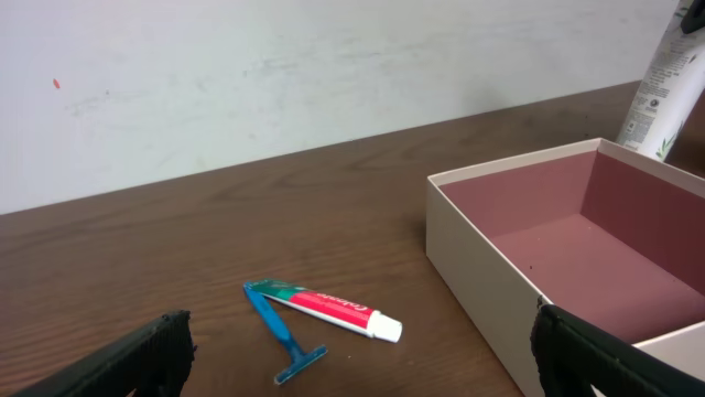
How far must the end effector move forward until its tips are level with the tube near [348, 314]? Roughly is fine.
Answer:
Roughly 15 cm ahead of the tips.
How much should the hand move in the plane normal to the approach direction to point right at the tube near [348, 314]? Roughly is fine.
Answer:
Move 1 cm left and 14 cm down.
